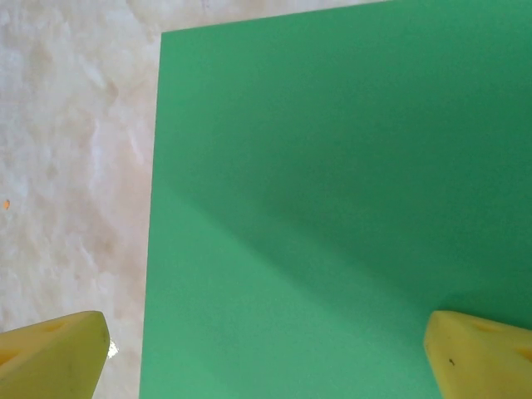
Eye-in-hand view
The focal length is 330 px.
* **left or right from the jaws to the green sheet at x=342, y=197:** right
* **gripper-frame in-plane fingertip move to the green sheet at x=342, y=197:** right 2.4 cm and up 2.9 cm
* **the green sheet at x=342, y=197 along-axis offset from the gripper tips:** 2.5 cm
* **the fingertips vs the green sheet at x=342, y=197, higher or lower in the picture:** lower
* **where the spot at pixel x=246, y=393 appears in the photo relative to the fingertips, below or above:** below
